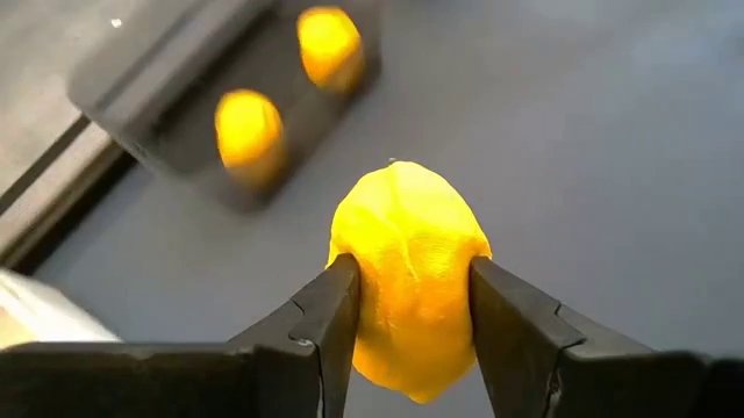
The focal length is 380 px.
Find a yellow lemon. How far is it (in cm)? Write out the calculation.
Location: (407, 228)
Endpoints: (388, 387), (422, 168)
Span in the image = √((422 − 388)² + (387 − 168)²) = 222 px
True span ≈ 6.3 cm
Distance from the camera = focal length × true span ÷ span in the image = 380 × 6.3 ÷ 222 = 10.8 cm
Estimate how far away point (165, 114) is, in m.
0.31
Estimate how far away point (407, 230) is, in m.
0.10
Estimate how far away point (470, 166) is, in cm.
27.3
